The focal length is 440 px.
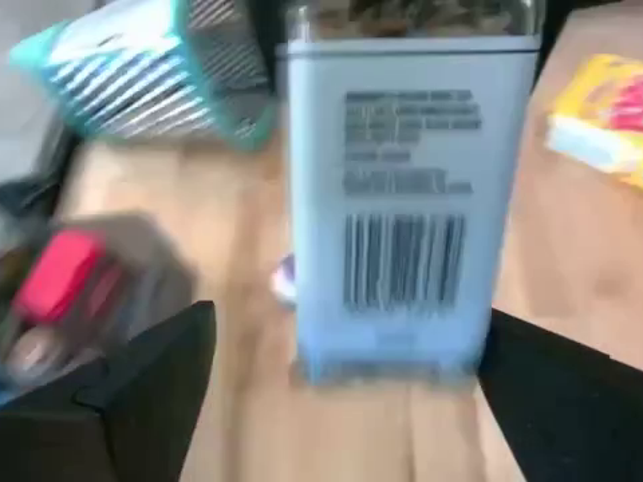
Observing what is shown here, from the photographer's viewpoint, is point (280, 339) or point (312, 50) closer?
point (312, 50)

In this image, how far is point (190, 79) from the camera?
1.095 ft

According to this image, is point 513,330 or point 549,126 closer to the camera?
point 513,330

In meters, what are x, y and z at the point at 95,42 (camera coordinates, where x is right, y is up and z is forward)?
(-0.193, 0.170, 0.361)

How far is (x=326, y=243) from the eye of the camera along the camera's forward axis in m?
0.085

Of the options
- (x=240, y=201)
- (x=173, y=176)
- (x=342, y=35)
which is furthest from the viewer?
(x=173, y=176)

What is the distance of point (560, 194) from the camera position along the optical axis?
1.137 ft

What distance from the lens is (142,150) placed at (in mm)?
472

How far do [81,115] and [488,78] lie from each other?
0.464m

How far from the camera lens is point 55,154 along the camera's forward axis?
465 millimetres

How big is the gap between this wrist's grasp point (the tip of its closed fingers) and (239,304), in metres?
0.265

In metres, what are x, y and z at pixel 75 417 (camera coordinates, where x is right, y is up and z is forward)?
(-0.031, -0.022, 0.053)

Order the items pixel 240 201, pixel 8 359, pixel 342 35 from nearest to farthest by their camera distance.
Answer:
pixel 342 35
pixel 8 359
pixel 240 201

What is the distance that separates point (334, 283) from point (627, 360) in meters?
0.284

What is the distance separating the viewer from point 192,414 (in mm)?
89

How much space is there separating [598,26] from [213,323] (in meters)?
0.476

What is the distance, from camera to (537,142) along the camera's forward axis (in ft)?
1.220

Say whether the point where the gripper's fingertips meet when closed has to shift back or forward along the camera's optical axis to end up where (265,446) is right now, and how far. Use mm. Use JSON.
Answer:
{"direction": "forward", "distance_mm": 195}

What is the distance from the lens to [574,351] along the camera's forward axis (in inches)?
3.12

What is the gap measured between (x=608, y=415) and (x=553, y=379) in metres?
0.012

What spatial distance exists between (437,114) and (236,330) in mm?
306

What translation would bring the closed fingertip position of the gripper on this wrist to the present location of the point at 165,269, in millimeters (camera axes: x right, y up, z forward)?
(-121, -1, 208)

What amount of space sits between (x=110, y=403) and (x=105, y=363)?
0.045 feet

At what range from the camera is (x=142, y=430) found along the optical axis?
68 millimetres

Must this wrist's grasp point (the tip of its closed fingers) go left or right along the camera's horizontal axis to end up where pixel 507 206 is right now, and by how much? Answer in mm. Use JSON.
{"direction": "right", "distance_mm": 30}

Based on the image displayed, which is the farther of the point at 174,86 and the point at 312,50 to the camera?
the point at 174,86

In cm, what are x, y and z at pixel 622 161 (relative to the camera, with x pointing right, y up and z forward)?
(21.7, 5.8, 32.2)
